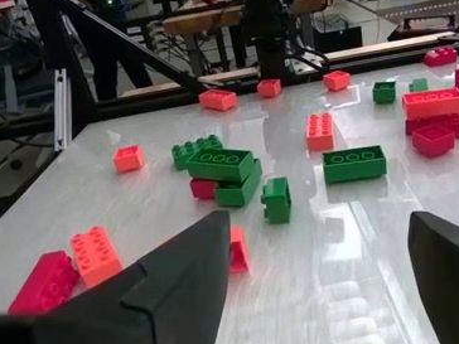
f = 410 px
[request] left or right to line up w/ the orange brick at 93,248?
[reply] Left.
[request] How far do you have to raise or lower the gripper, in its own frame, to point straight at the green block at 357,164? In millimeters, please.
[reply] 99 mm down.
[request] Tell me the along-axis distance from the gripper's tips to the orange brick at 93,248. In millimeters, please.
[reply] 217 mm.
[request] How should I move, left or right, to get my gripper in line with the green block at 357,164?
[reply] Right.
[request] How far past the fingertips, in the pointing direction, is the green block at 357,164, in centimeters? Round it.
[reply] 30 cm.
